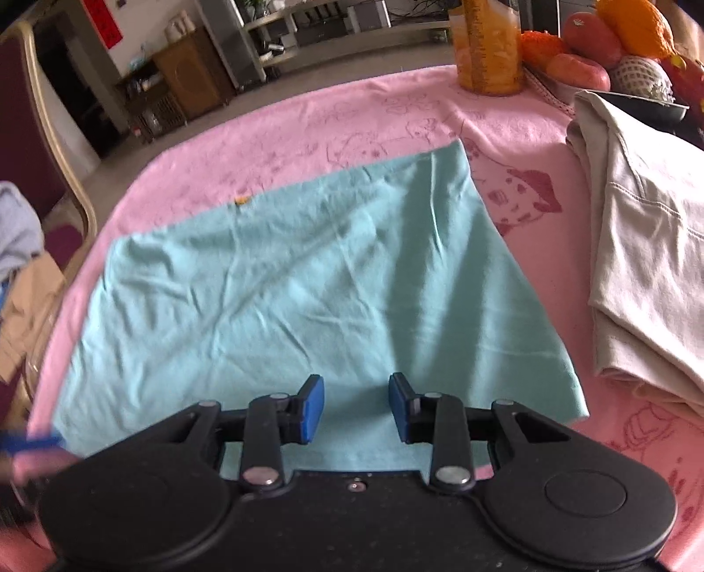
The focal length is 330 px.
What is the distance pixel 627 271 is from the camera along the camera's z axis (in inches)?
5.07

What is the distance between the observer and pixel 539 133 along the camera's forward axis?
261 mm

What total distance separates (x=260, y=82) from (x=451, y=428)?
2.47 m

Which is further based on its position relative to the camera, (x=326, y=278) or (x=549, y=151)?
(x=549, y=151)

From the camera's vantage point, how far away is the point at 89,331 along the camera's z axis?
0.24 metres

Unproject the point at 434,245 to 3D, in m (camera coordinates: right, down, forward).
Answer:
(0.046, -0.036, 0.193)

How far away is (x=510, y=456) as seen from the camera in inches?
2.53

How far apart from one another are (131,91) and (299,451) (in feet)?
8.92

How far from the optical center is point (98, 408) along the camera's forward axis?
7.82 inches

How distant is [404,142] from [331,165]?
75 millimetres

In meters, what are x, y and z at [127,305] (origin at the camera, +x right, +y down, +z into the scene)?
(-0.217, 0.001, 0.253)

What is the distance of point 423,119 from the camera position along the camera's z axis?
12.39 inches

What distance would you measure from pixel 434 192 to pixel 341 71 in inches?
75.71

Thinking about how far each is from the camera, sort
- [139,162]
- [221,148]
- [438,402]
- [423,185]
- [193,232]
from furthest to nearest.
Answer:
[139,162] → [221,148] → [193,232] → [423,185] → [438,402]

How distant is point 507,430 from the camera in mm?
73

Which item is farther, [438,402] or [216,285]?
[216,285]

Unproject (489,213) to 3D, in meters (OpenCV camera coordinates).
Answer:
(0.095, -0.066, 0.218)

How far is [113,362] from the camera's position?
0.22 m

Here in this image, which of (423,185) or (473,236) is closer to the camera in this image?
(473,236)

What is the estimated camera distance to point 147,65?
1451 millimetres

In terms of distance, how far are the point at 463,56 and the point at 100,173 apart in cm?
328.1

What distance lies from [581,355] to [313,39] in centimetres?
236.1

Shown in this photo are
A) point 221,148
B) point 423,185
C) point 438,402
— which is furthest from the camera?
point 221,148
